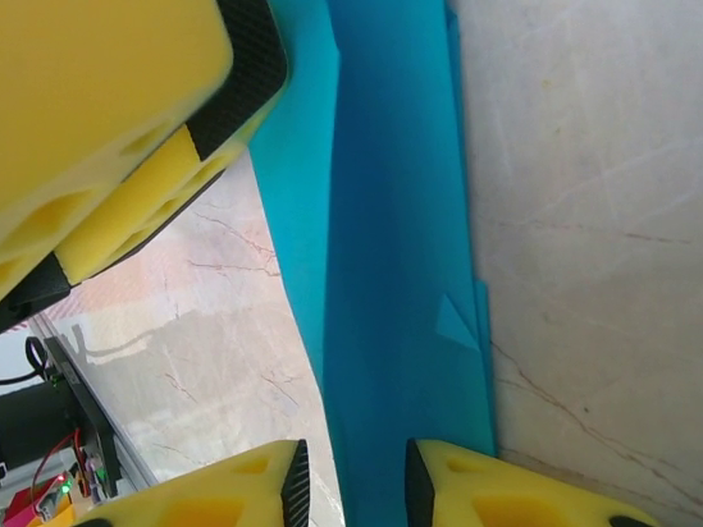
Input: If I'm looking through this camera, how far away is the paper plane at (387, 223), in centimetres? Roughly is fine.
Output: 9 centimetres
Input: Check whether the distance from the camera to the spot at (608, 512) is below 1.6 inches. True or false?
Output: false
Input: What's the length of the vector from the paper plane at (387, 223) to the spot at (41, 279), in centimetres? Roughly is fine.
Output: 7 centimetres
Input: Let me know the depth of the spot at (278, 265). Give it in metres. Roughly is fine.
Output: 0.12 metres
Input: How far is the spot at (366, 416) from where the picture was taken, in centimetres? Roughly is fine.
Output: 10 centimetres
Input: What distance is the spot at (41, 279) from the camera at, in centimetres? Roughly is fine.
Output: 10 centimetres
